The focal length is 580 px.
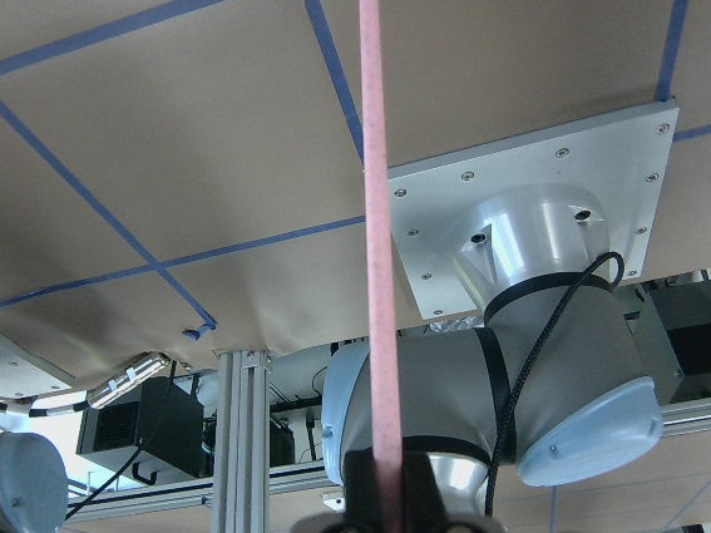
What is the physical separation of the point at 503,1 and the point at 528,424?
11.78 inches

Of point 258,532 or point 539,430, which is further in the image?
point 258,532

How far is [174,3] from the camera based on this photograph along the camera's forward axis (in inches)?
14.61

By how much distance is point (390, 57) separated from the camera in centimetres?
41.7

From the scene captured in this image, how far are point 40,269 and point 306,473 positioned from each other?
34.82 inches

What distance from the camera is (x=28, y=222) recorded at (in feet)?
1.738

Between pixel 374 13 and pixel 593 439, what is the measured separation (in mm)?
353

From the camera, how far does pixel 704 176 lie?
549mm

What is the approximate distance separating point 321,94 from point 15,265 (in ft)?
1.211

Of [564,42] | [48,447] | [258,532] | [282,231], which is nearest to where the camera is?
[564,42]

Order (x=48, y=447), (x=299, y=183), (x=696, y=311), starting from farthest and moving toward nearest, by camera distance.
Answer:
(x=696, y=311) > (x=48, y=447) > (x=299, y=183)

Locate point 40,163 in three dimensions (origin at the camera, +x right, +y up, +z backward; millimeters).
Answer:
(-257, 84, -472)

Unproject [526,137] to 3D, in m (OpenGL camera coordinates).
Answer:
(0.141, 0.107, -0.488)

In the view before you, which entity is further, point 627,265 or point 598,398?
point 627,265

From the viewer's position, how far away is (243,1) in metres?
0.374

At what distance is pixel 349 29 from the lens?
1.300 ft

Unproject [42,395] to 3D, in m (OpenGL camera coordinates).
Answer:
(-0.439, -0.181, -0.805)

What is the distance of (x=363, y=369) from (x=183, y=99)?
251 mm

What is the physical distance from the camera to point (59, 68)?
402 mm

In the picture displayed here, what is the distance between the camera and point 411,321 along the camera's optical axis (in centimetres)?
73.3

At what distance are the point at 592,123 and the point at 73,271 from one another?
512 mm

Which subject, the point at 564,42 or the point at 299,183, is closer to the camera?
the point at 564,42

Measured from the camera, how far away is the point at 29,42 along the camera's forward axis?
384 millimetres
